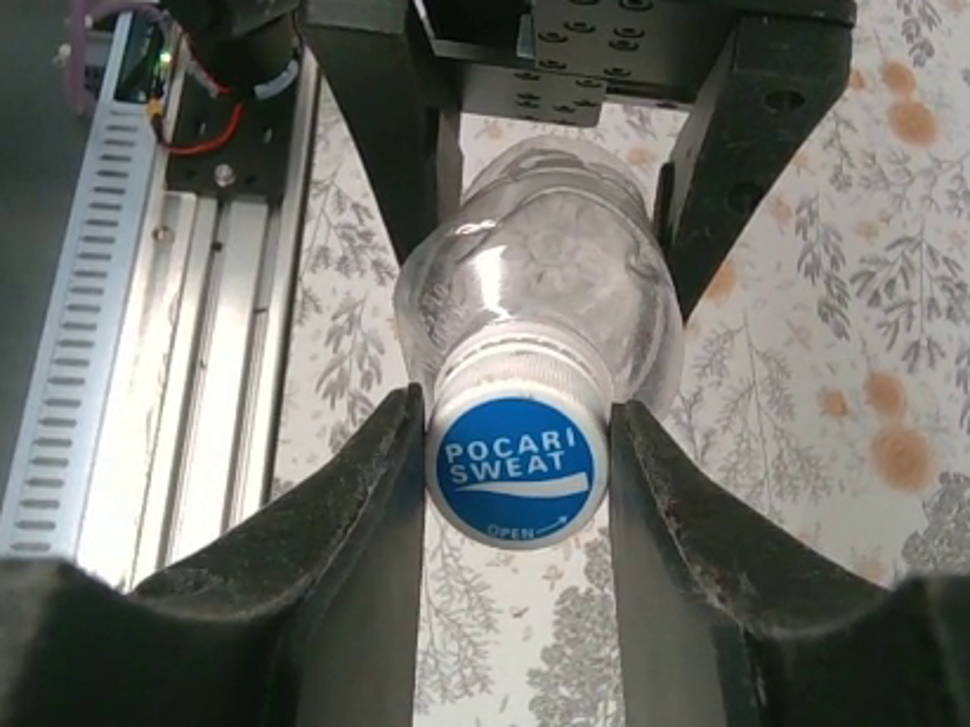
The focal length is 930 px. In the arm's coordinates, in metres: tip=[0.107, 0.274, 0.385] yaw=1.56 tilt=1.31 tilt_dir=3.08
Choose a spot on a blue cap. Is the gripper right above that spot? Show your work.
Blue cap: pixel (515, 468)
Spot straight below the gripper: (522, 417)
Gap right in the image ≈ -0.002 m
Gap up in the image ≈ -0.009 m
Image right, in the arm's axes = (cos(yaw), sin(yaw)) = (cos(1.56), sin(1.56)) = (0.011, 1.000)
Image up, in the arm's axes = (-sin(yaw), cos(yaw)) = (-1.000, 0.011)
Move = gap right · image right + gap up · image up = -0.002 · (0.011, 1.000) + (-0.009) · (-1.000, 0.011) = (0.009, -0.002) m
Target = tip + move = (0.107, 0.274) + (0.009, -0.002) = (0.116, 0.272) m
Distance to move = √(0.009² + (-0.002)²) = 0.009 m
Lined up (within 0.02 m)? 0.009 < 0.02, so yes
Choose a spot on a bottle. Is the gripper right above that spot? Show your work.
Bottle: pixel (539, 274)
Spot straight below the gripper: (522, 417)
Gap right in the image ≈ 0.006 m
Gap up in the image ≈ 0.033 m
Image right, in the arm's axes = (cos(yaw), sin(yaw)) = (cos(1.56), sin(1.56)) = (0.011, 1.000)
Image up, in the arm's axes = (-sin(yaw), cos(yaw)) = (-1.000, 0.011)
Move = gap right · image right + gap up · image up = 0.006 · (0.011, 1.000) + 0.033 · (-1.000, 0.011) = (-0.033, 0.006) m
Target = tip + move = (0.107, 0.274) + (-0.033, 0.006) = (0.074, 0.280) m
Distance to move = √((-0.033)² + 0.006²) = 0.034 m
Lined up (within 0.02 m)? 0.034 ≥ 0.02, so no
